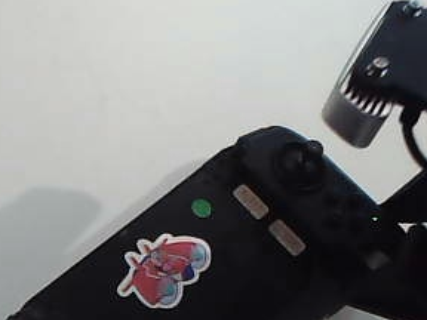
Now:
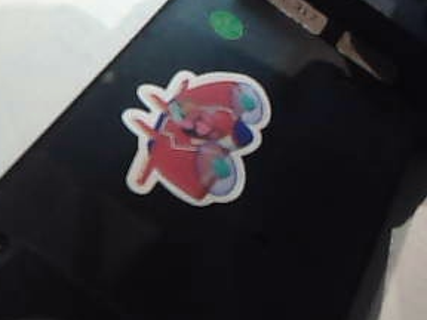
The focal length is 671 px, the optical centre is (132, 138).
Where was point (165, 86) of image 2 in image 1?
[153, 241]
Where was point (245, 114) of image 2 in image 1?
[194, 262]
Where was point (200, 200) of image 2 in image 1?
[153, 305]
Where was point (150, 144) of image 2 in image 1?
[135, 271]
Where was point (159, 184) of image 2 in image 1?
[133, 293]
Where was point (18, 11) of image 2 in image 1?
[98, 170]
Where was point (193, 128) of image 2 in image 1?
[161, 266]
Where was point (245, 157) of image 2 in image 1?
[185, 286]
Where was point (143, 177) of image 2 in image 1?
[126, 288]
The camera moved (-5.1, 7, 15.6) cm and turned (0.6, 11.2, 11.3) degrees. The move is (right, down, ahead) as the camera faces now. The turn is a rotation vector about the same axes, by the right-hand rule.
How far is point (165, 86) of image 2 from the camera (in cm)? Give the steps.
Same point in image 1: (153, 241)
Lens distortion: small
With the camera's turn undone = (153, 241) rotated by (-0.6, -11.2, -11.3) degrees = (43, 256)
Disparity in y = 256 − 86 = 170 px
Pixels from centre = 256 − 138 = 118 px
Depth = (focal length × move down − pixels from centre × move ahead) / disparity = (671 × 7 − 118 × 15.6) / 170 = (4697 − 1840.8) / 170 = 2856.2 / 170 = 16.8 cm
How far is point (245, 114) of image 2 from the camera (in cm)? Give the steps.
Same point in image 1: (194, 262)
Lens distortion: small
With the camera's turn undone = (194, 262) rotated by (-0.6, -11.2, -11.3) degrees = (87, 267)
Disparity in x = 87 − 245 = -158 px
Pixels from centre = 87 − 132 = -45 px
Depth = (focal length × move right − pixels from centre × move ahead) / disparity = (671 × (-5.1) − (-45) × 15.6) / (-158) = (-3422.1 − (-702)) / (-158) = -2720.1 / (-158) = 17.2 cm
